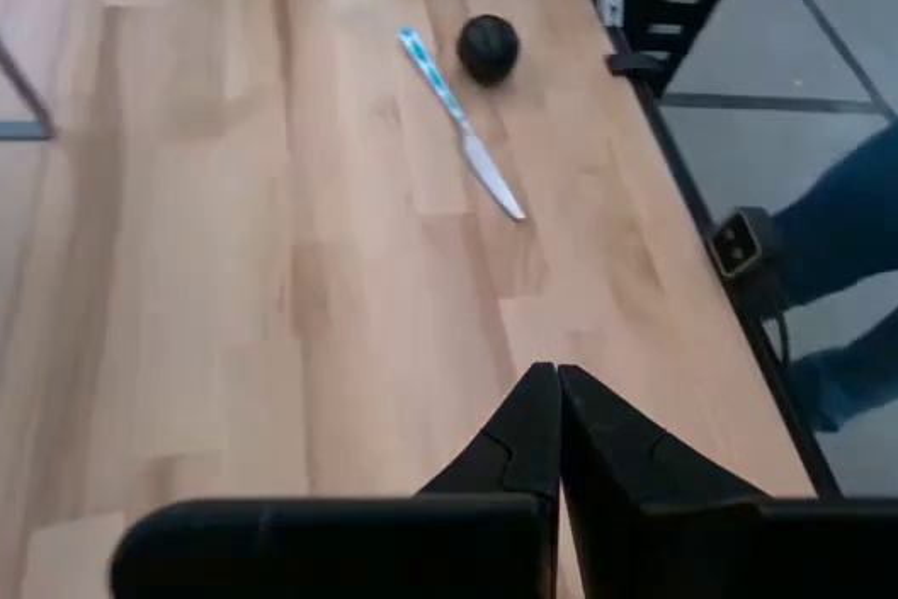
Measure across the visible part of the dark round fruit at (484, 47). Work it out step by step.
True size ≈ 5.4 cm
Opposite edges: (459, 35), (514, 63)
Size in the image = √((514 − 459)² + (63 − 35)²) = 62 px
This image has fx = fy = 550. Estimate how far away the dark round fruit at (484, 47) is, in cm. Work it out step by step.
Distance = focal length × true size / size in the image = 550 × 5.4 / 62 = 47.9 cm
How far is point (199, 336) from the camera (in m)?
0.347
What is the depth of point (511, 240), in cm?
43.7
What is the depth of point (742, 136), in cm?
193.5
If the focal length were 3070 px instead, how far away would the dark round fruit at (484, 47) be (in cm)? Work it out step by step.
Distance = focal length × true size / size in the image = 3070 × 5.4 / 62 = 267.4 cm
